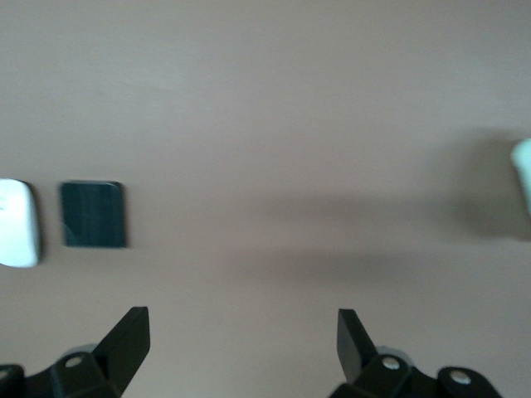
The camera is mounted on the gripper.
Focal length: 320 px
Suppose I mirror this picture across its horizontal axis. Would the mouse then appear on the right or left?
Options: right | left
left
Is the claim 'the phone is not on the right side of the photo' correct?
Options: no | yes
yes
